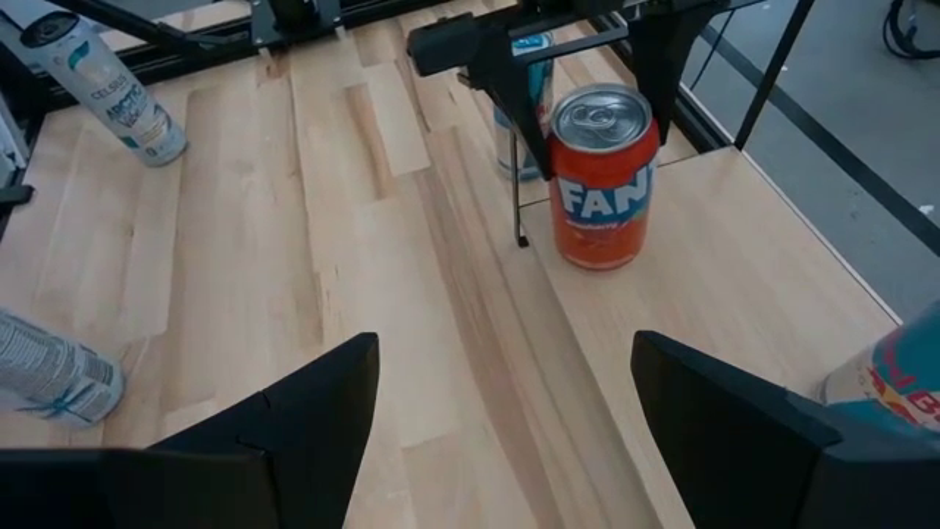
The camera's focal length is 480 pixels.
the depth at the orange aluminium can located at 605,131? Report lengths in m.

~0.259 m

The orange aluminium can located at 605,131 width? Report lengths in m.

~0.055 m

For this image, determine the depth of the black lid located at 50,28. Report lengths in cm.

~43.0 cm

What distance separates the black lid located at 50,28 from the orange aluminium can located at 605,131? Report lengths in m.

~0.510 m

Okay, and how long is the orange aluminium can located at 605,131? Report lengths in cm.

~12.0 cm

